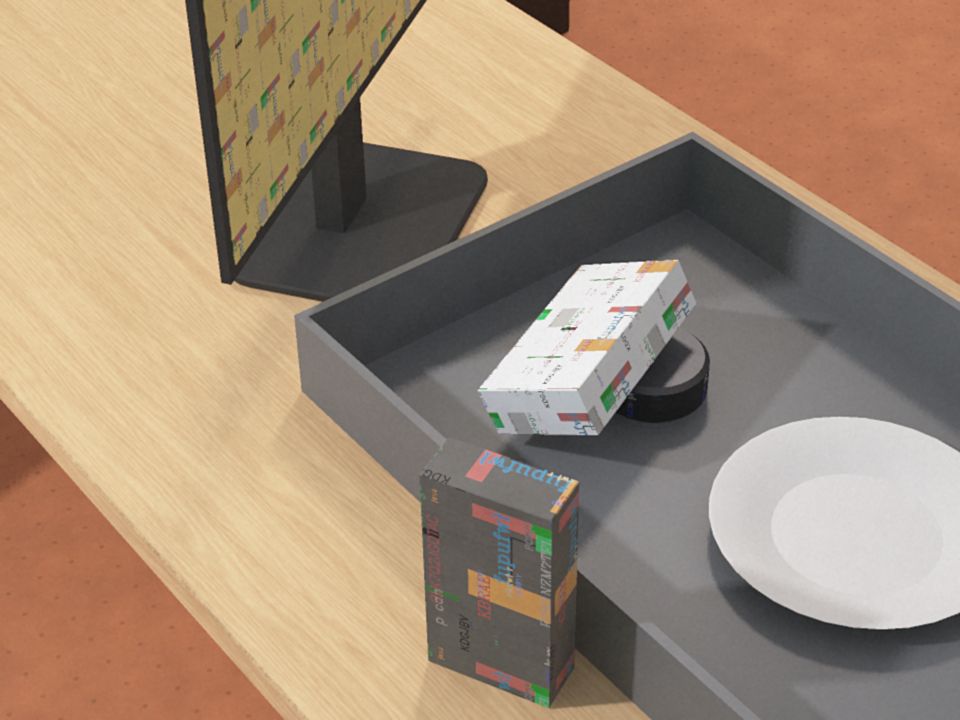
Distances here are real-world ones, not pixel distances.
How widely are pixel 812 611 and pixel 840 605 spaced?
25 mm

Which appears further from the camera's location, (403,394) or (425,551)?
(403,394)

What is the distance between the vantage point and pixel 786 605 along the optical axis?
1.26m

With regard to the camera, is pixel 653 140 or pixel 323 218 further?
pixel 653 140

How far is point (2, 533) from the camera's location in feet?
7.24

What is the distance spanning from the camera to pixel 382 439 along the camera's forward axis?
137.8cm

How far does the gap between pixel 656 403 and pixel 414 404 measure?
0.607 feet

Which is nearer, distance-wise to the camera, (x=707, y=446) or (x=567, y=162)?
(x=707, y=446)

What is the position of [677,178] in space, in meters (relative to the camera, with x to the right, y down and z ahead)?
(0.167, -0.154, 1.608)

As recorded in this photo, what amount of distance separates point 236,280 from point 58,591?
2.330ft

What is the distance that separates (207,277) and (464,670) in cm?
48.4

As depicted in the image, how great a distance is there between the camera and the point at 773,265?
5.157 ft

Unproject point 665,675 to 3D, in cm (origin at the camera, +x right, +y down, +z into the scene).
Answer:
(11.5, 19.5, 117.5)

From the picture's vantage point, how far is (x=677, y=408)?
4.648 ft

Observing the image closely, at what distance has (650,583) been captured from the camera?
4.270ft

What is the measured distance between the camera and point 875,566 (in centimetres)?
130.5

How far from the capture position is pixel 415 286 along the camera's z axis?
1.47 meters

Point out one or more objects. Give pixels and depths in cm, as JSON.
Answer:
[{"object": "monitor", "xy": [296, 113], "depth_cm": 141.9}, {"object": "box", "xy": [588, 349], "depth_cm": 136.1}]
